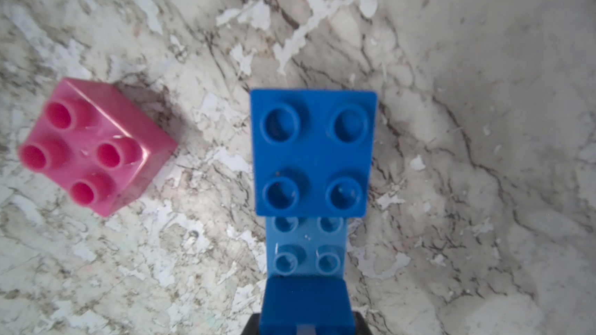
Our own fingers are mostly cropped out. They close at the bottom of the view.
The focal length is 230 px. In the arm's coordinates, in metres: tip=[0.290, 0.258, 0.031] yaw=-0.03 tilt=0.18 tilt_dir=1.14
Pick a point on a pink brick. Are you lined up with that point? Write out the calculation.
Pink brick: at (97, 147)
Where the gripper would land: (297, 285)
Offset right in the image ≈ -0.065 m
Offset up in the image ≈ 0.068 m
Image right, in the arm's axes = (cos(yaw), sin(yaw)) = (cos(-0.03), sin(-0.03)) = (1.000, -0.030)
Image up, in the arm's axes = (-sin(yaw), cos(yaw)) = (0.030, 1.000)
Move = offset right · image right + offset up · image up = -0.065 · (1.000, -0.030) + 0.068 · (0.030, 1.000) = (-0.063, 0.070) m
Target = tip + move = (0.290, 0.258) + (-0.063, 0.070) = (0.227, 0.328) m
Distance to move = √((-0.063)² + 0.070²) = 0.094 m
Lined up (within 0.02 m)? 0.094 ≥ 0.02, so no
